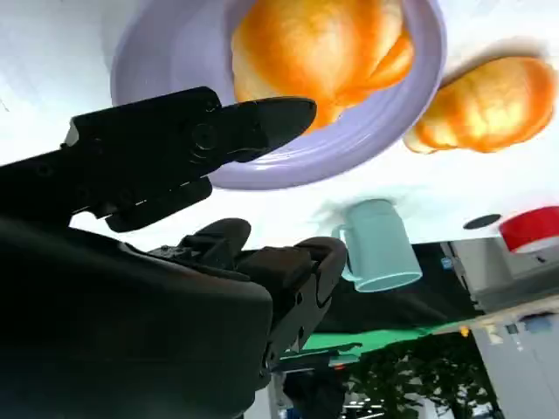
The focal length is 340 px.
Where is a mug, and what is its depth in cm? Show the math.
Position in the image: (376, 249)
Opposite edges: (357, 204), (388, 289)
Size in pixels = sqrt((388 - 357)^2 + (289 - 204)^2) = 90 px
Physical size: about 11.3 cm
Depth = focal length * physical size / size in pixels = 340 * 11.3 / 90 = 42.7 cm
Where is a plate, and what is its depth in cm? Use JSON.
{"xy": [288, 170], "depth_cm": 29.6}
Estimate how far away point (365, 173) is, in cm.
35.0
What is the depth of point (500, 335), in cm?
206.6
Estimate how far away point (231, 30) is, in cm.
18.1
